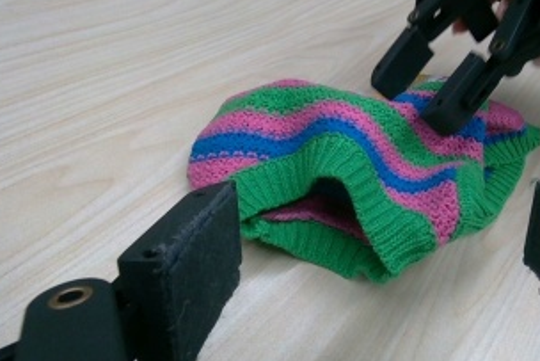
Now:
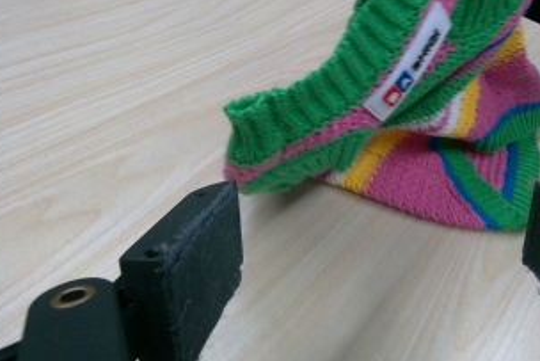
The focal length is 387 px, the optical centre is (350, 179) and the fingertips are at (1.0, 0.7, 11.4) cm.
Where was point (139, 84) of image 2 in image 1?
[149, 64]
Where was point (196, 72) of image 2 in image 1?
[204, 54]
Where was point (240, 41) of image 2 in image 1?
[247, 27]
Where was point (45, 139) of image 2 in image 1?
[58, 113]
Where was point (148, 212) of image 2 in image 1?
[159, 183]
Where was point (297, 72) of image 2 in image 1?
[303, 57]
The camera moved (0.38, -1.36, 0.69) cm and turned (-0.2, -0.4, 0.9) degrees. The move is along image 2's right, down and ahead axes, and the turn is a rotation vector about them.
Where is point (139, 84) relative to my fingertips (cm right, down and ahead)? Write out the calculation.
Same point in image 1: (149, 64)
Lens distortion: small
Without the rotation = (149, 64) rotated by (0.2, 0.4, -0.9) degrees = (150, 66)
Parallax in y = 66 - 84 = -18 px
Pixels from centre = 66 - 179 = -113 px
Depth = (focal length * move down - pixels from centre * move ahead) / parallax = (387 * (-1.36) - (-113) * 0.69) / (-18) = (-526.32 - (-77.97)) / (-18) = -448.35 / (-18) = 24.9 cm
Right of the camera ~ -13.7 cm
Down from the camera ~ -6.2 cm
From the fingertips = (right, down, depth) - fingertips = (-13.7, -6.2, 24.9) - (1.0, 0.7, 11.4) = (-14.7, -6.9, 13.5) cm
Between the fingers? no
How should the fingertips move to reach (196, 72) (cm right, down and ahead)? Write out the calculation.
Same point in image 1: (204, 54)
Lens distortion: small
Without the rotation = (204, 54) rotated by (0.2, 0.4, -0.9) degrees = (205, 55)
Parallax in y = 55 - 72 = -17 px
Pixels from centre = 55 - 179 = -124 px
Depth = (focal length * move down - pixels from centre * move ahead) / parallax = (387 * (-1.36) - (-124) * 0.69) / (-17) = (-526.32 - (-85.56)) / (-17) = -440.76 / (-17) = 25.9 cm
Right of the camera ~ -10.4 cm
Down from the camera ~ -7.3 cm
From the fingertips = (right, down, depth) - fingertips = (-10.4, -7.3, 25.9) - (1.0, 0.7, 11.4) = (-11.4, -8.0, 14.5) cm
Between the fingers? no
